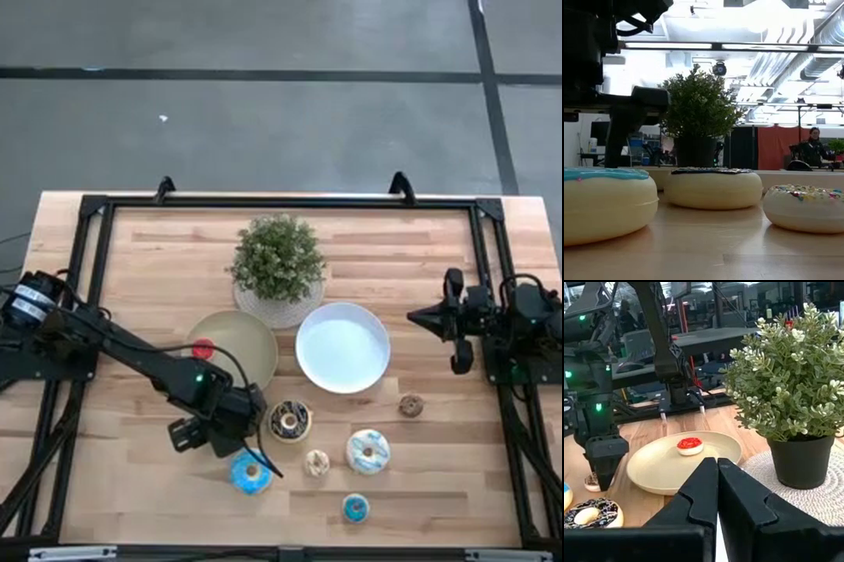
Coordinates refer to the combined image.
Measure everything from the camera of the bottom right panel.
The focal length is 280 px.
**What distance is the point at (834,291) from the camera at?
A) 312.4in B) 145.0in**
B) 145.0in

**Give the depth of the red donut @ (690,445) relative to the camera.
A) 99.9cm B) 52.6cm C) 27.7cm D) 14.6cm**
B) 52.6cm

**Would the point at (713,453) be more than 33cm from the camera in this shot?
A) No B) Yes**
B) Yes

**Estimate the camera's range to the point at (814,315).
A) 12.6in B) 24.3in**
A) 12.6in

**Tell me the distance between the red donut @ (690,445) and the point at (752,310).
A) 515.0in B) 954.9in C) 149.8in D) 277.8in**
C) 149.8in

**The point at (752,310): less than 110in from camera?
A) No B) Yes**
A) No

